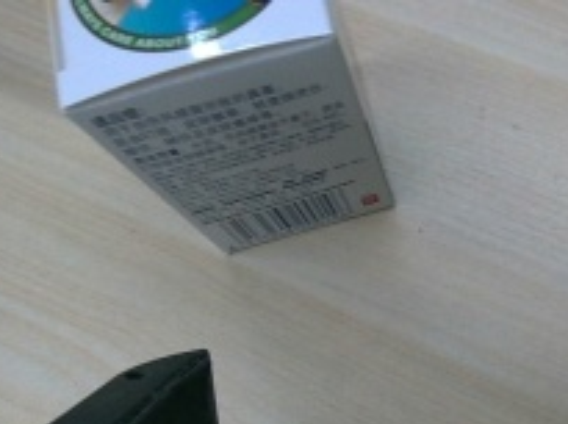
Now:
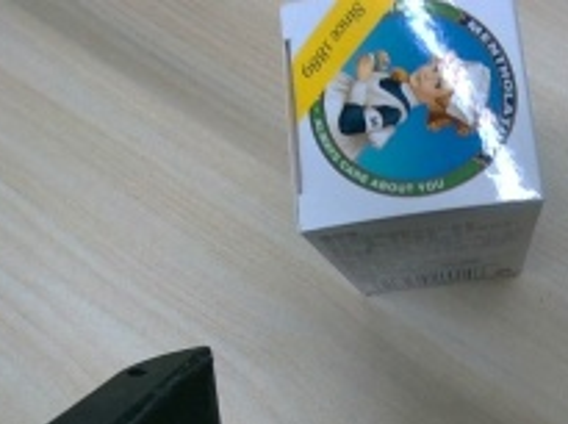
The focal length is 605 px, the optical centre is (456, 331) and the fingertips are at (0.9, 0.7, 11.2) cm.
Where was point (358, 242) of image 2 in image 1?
[150, 132]
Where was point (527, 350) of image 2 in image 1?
[412, 285]
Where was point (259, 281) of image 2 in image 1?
[113, 259]
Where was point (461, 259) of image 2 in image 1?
[301, 171]
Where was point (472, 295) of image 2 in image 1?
[346, 236]
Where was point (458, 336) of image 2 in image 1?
[334, 282]
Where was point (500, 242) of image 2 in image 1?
[329, 132]
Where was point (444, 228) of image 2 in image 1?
[241, 99]
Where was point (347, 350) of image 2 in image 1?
[214, 316]
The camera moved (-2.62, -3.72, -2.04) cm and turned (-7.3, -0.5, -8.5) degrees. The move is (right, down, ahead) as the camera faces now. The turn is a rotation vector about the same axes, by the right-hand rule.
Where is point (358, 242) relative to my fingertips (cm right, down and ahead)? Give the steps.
In image 1: (150, 132)
Lens distortion: small
With the camera's turn undone = (150, 132) rotated by (7.3, 0.5, 8.5) degrees = (180, -2)
Disparity in y = -2 - 242 = -244 px
Pixels from centre = -2 - 331 = -333 px
Depth = (focal length * move down - pixels from centre * move ahead) / disparity = (605 * (-3.72) - (-333) * (-2.04)) / (-244) = (-2250.6 - 679.32) / (-244) = -2929.92 / (-244) = 12.0 cm
Right of the camera = (x - centre x) * depth / focal length = (358 - 456) * 12.0 / 605 = -1.9 cm
Down from the camera = (y - centre y) * depth / focal length = (242 - 331) * 12.0 / 605 = -1.8 cm
Offset = (right, down, depth) - fingertips = (-1.9, -1.8, 12.0) - (0.9, 0.7, 11.2) = (-2.8, -2.5, 0.8) cm
Between the fingers? no
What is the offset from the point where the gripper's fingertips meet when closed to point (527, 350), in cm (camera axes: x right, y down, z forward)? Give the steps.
In image 1: (412, 285)
Lens distortion: small
With the camera's turn undone = (412, 285) rotated by (7.3, 0.5, 8.5) degrees = (430, 201)
Disparity in y = 201 - 350 = -149 px
Pixels from centre = 201 - 331 = -130 px
Depth = (focal length * move down - pixels from centre * move ahead) / disparity = (605 * (-3.72) - (-130) * (-2.04)) / (-149) = (-2250.6 - 265.2) / (-149) = -2515.8 / (-149) = 16.9 cm
Right of the camera = (x - centre x) * depth / focal length = (527 - 456) * 16.9 / 605 = 2.0 cm
Down from the camera = (y - centre y) * depth / focal length = (350 - 331) * 16.9 / 605 = 0.5 cm
Offset = (right, down, depth) - fingertips = (2.0, 0.5, 16.9) - (0.9, 0.7, 11.2) = (1.1, -0.2, 5.7) cm
Between the fingers? no
